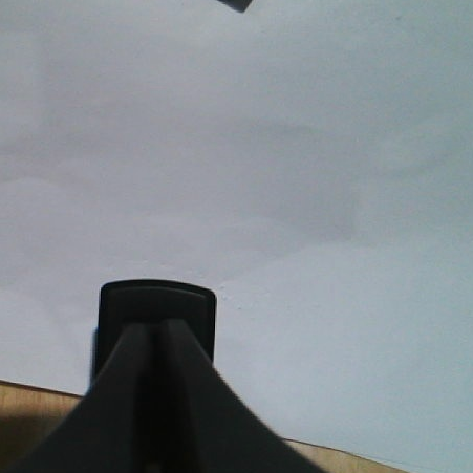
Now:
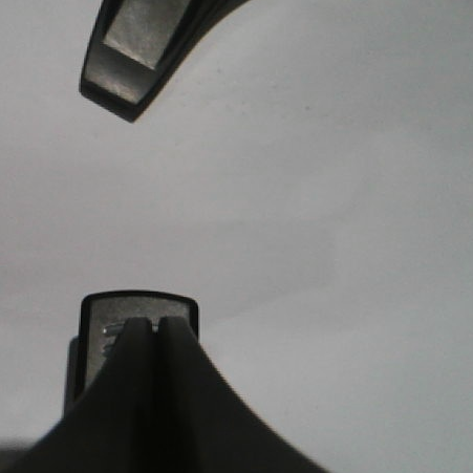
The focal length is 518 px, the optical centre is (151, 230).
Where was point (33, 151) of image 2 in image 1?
[71, 147]
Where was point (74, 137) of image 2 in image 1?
[108, 134]
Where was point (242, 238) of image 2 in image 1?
[257, 226]
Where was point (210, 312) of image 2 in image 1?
[225, 291]
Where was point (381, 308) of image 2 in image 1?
[383, 291]
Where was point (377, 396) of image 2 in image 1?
[373, 370]
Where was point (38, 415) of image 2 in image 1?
[75, 376]
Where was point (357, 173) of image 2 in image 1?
[368, 165]
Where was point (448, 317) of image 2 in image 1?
[446, 300]
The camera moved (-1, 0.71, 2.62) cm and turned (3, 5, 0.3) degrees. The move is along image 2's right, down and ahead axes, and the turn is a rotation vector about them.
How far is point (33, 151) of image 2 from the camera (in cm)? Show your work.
In image 1: (71, 147)
Lens distortion: small
Corrected for the turn = (71, 147) rotated by (-3, -5, -0.3) degrees = (24, 174)
Disparity in y = 174 - 151 = 23 px
Pixels from centre = 174 - 230 = -56 px
Depth = (focal length * move down - pixels from centre * move ahead) / disparity = (518 * 0.71 - (-56) * 2.62) / 23 = (367.78 - (-146.72)) / 23 = 514.5 / 23 = 22.4 cm
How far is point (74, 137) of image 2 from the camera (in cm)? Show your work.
In image 1: (108, 134)
Lens distortion: small
Corrected for the turn = (108, 134) rotated by (-3, -5, -0.3) degrees = (62, 161)
Disparity in y = 161 - 137 = 24 px
Pixels from centre = 161 - 230 = -69 px
Depth = (focal length * move down - pixels from centre * move ahead) / disparity = (518 * 0.71 - (-69) * 2.62) / 24 = (367.78 - (-180.78)) / 24 = 548.56 / 24 = 22.9 cm
